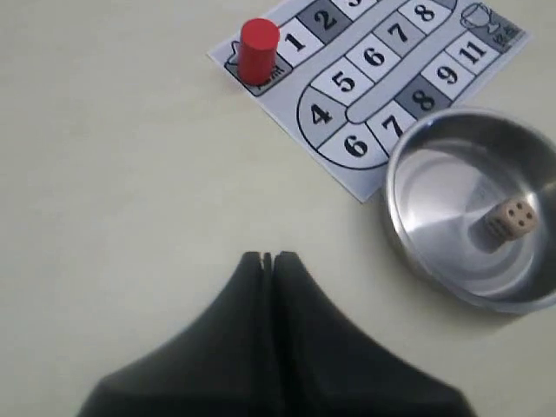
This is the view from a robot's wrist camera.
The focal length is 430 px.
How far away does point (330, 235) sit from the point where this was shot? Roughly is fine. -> Approximately 36 centimetres.
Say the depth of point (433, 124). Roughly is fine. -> Approximately 38 centimetres.
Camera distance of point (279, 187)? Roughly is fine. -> 37 centimetres from the camera.
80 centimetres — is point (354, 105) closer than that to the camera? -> yes
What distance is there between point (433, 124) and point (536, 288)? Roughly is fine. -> Around 16 centimetres, point to point.
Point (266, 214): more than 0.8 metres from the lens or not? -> no
